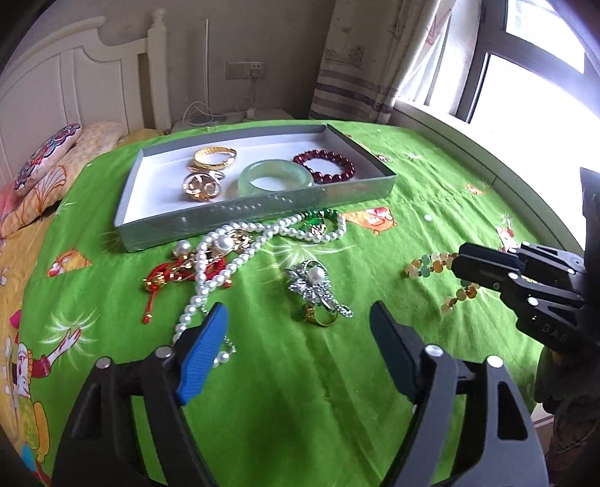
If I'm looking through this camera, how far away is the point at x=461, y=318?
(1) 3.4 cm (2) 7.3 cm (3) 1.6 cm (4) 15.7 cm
4

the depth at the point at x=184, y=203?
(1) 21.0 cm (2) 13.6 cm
1

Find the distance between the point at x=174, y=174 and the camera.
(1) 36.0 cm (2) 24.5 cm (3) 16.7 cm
2

